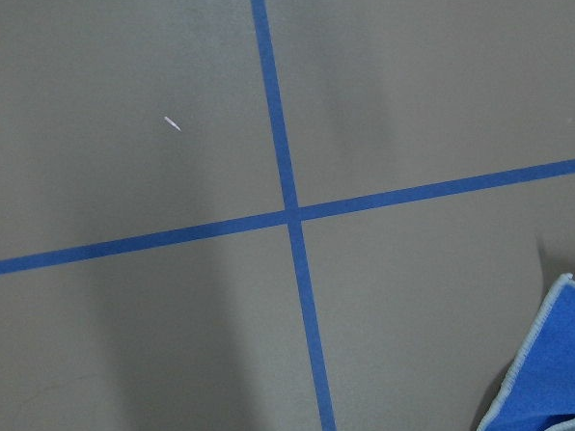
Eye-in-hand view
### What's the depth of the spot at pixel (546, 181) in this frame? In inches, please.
12.7 in.

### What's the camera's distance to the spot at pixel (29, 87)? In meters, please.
0.320 m.

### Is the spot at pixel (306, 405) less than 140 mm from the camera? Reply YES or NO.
NO.

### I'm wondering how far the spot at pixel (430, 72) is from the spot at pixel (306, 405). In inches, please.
10.2 in.

